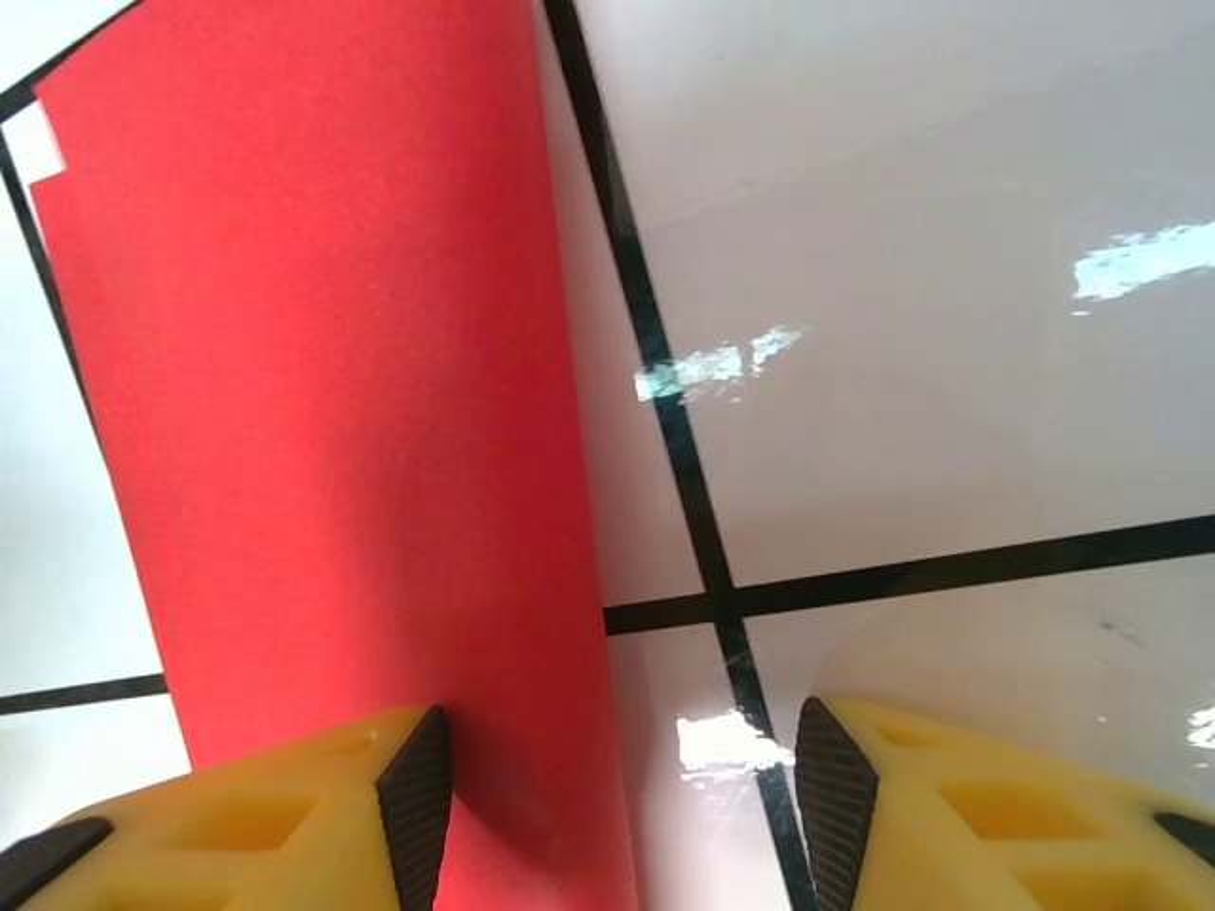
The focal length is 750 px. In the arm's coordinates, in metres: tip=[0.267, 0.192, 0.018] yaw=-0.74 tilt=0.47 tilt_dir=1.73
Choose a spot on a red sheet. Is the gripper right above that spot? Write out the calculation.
Red sheet: pixel (300, 236)
Where the gripper would land: (647, 706)
Error right in the image ~ -0.049 m
Error up in the image ~ 0.064 m
Image right, in the arm's axes = (cos(yaw), sin(yaw)) = (cos(-0.74), sin(-0.74)) = (0.738, -0.674)
Image up, in the arm's axes = (-sin(yaw), cos(yaw)) = (0.674, 0.738)
Move = error right * image right + error up * image up = -0.049 * (0.738, -0.674) + 0.064 * (0.674, 0.738) = (0.007, 0.080) m
New position = tip + move = (0.267, 0.192) + (0.007, 0.080) = (0.274, 0.272) m
Distance to move = sqrt(0.007**2 + 0.080**2) = 0.080 m
Lined up (within 0.02 m)? 0.080 >= 0.02, so no
